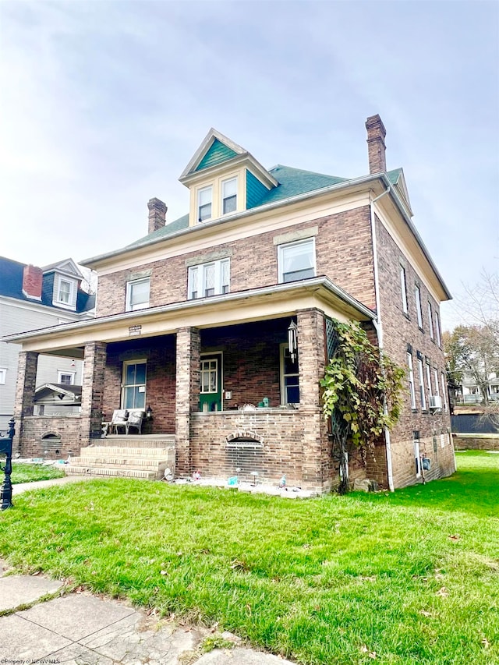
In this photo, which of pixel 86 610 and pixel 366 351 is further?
pixel 366 351

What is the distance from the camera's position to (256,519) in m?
5.54

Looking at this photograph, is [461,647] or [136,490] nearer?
[461,647]

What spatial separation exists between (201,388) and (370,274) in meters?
6.02

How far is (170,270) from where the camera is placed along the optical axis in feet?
45.6

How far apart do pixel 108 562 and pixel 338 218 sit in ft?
30.8

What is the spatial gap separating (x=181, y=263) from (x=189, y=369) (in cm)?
531

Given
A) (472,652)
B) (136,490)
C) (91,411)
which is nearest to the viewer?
(472,652)

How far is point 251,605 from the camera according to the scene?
3127 mm

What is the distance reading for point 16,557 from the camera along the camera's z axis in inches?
173

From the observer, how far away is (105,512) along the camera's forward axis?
5781 mm

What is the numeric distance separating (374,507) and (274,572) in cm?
335

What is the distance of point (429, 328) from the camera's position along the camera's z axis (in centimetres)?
1728

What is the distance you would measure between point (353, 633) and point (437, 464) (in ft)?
45.8

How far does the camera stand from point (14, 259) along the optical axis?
2269 centimetres

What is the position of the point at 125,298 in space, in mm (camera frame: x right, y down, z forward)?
(-4397, -1213, 14773)

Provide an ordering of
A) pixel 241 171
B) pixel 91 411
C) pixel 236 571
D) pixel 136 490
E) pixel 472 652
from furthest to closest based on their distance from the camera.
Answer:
pixel 241 171 > pixel 91 411 > pixel 136 490 > pixel 236 571 > pixel 472 652

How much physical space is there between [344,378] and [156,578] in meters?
5.40

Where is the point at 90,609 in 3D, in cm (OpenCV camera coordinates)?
(-122, 212, 321)

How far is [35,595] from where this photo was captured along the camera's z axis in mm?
3484

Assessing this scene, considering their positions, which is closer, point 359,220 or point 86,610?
point 86,610

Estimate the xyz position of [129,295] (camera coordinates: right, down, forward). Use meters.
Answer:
(-4.24, -1.33, 14.81)

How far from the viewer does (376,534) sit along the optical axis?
16.8 feet
